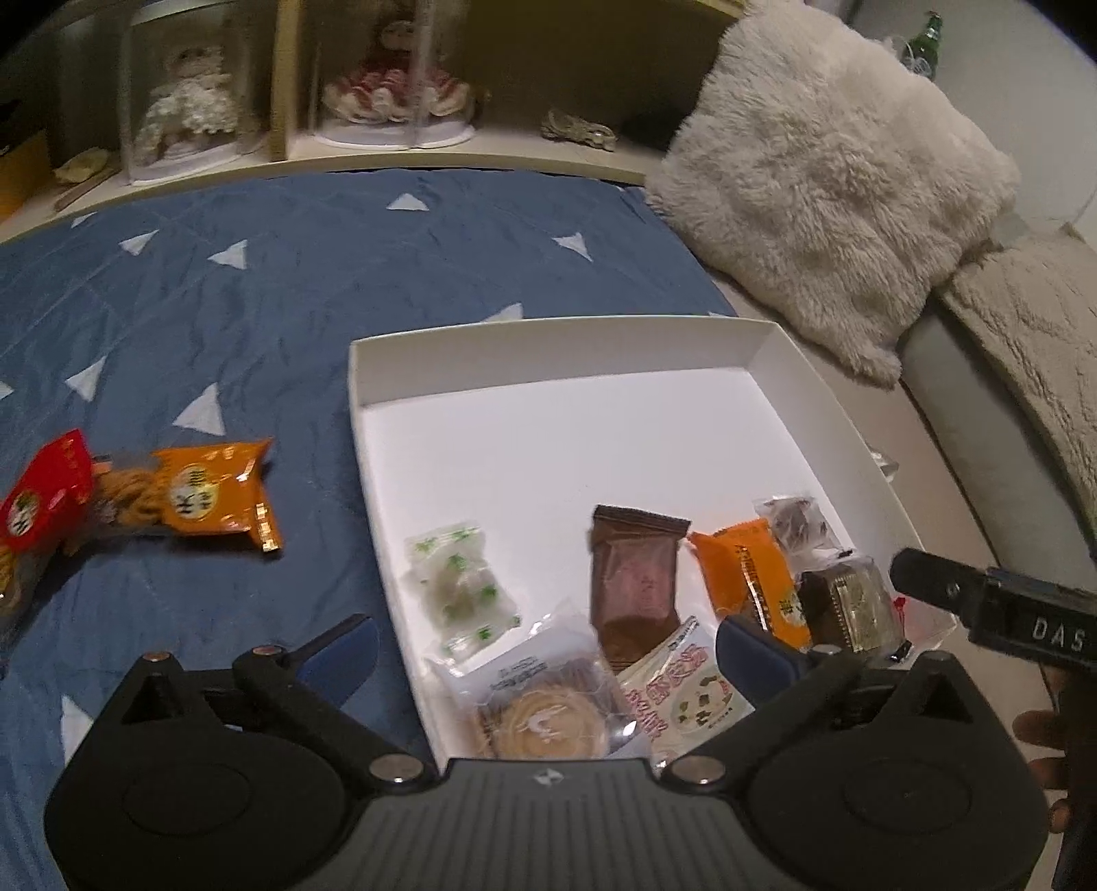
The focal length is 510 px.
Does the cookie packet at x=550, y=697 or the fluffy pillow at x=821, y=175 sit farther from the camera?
fluffy pillow

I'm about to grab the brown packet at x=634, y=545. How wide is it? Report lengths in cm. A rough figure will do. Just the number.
4

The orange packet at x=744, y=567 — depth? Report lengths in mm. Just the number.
265

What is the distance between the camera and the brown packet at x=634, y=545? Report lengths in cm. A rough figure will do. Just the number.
27

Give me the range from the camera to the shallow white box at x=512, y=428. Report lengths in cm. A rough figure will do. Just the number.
31

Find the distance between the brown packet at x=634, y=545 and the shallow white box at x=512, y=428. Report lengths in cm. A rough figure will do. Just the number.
11

